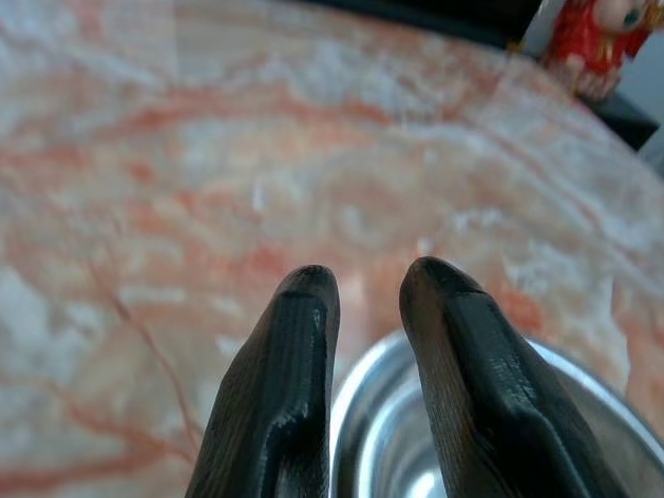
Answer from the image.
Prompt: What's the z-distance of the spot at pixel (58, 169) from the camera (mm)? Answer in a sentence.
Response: From where the picture was taken, the spot at pixel (58, 169) is about 305 mm away.

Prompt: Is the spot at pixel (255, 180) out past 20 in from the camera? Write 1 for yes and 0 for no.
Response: 0

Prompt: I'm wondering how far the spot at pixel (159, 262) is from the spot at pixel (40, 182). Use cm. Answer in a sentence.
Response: Measured in 3D, the distance from the spot at pixel (40, 182) to the spot at pixel (159, 262) is 11.0 cm.

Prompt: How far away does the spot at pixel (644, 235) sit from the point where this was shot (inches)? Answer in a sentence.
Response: The camera sees the spot at pixel (644, 235) at a depth of 17.1 in.

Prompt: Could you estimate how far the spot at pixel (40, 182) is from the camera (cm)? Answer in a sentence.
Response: The estimated depth of the spot at pixel (40, 182) from the camera is 29.1 cm.

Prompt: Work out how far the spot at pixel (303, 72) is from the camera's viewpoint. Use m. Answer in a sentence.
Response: The spot at pixel (303, 72) appears at a camera distance of 0.522 m.

